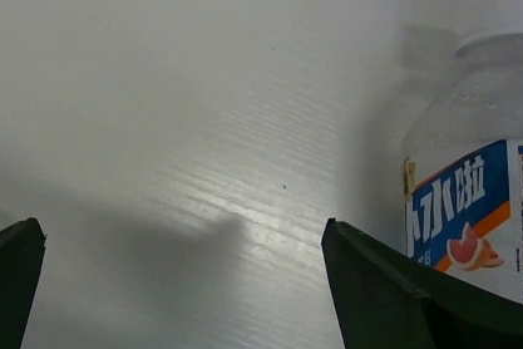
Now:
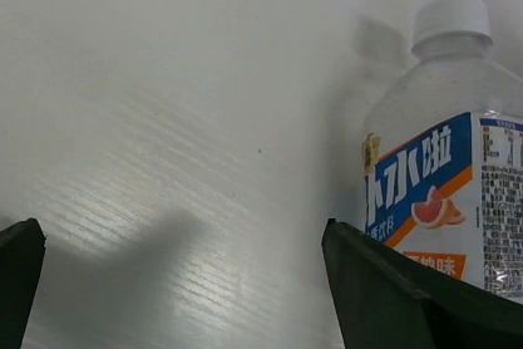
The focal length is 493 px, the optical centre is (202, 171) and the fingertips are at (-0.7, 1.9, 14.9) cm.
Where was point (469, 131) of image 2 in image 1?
[505, 162]
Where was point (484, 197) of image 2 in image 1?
out of view
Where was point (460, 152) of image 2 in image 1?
[495, 186]
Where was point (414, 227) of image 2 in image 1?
[450, 267]
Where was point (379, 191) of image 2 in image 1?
[416, 222]
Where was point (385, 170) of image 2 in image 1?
[421, 199]
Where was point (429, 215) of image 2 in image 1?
[464, 255]
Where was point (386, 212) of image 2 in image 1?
[424, 247]
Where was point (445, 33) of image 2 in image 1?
[492, 37]
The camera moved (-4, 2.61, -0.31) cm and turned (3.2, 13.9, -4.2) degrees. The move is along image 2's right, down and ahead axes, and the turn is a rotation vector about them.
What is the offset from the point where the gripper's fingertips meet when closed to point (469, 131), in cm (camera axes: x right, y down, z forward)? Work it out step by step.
Same point in image 1: (505, 162)
Lens distortion: small
With the camera's turn undone = (505, 162) rotated by (-3.2, -13.9, 4.2) degrees = (358, 205)
Shift in x = 358 - 469 = -111 px
Pixels from centre = 358 - 202 = 156 px
Depth = (focal length * move right - pixels from centre * move ahead) / shift = (493 * (-4) - 156 * (-0.31)) / (-111) = (-1972 - (-48.36)) / (-111) = -1923.64 / (-111) = 17.3 cm
Right of the camera = (x - centre x) * depth / focal length = (469 - 202) * 17.3 / 493 = 9.4 cm
Down from the camera = (y - centre y) * depth / focal length = (131 - 171) * 17.3 / 493 = -1.4 cm
From the fingertips = (right, down, depth) - fingertips = (9.4, -1.4, 17.3) - (-0.7, 1.9, 14.9) = (10.1, -3.3, 2.4) cm
Is that point where the fingertips would close? no
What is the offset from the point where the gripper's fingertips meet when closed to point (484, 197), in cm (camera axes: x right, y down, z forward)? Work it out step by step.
Same point in image 1: out of view, so can't triangulate
Depth by eye: about 17.1 cm
Right of the camera = (x - centre x) * depth / focal length = (484 - 202) * 17.1 / 493 = 9.8 cm
Down from the camera = (y - centre y) * depth / focal length = (197 - 171) * 17.1 / 493 = 0.9 cm
From the fingertips = (right, down, depth) - fingertips = (9.8, 0.9, 17.1) - (-0.7, 1.9, 14.9) = (10.5, -1.0, 2.2) cm
Is that point where the fingertips would close? no
